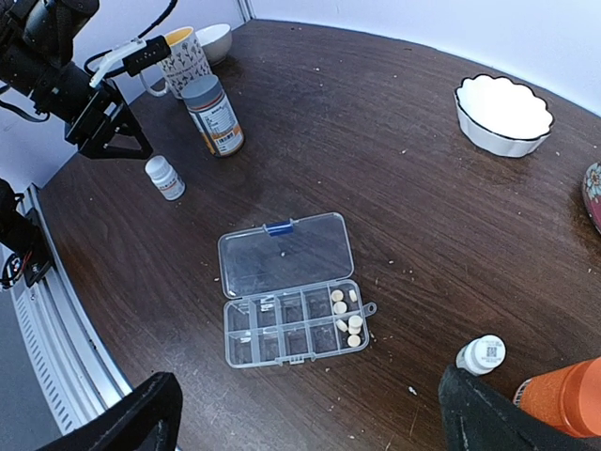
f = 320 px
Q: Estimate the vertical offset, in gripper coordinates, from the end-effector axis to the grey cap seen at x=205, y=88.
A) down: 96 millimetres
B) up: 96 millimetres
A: B
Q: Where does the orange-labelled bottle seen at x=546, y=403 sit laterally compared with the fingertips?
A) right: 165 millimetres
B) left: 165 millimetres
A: A
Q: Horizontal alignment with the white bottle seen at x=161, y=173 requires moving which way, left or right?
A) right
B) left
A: B
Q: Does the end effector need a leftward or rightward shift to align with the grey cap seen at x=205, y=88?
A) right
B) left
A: B
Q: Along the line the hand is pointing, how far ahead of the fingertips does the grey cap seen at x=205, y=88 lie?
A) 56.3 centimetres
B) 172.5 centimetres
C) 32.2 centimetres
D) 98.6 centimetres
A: C
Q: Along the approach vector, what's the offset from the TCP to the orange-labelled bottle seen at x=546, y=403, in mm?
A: 27 millimetres
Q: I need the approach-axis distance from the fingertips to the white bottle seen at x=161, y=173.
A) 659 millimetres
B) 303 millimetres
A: B
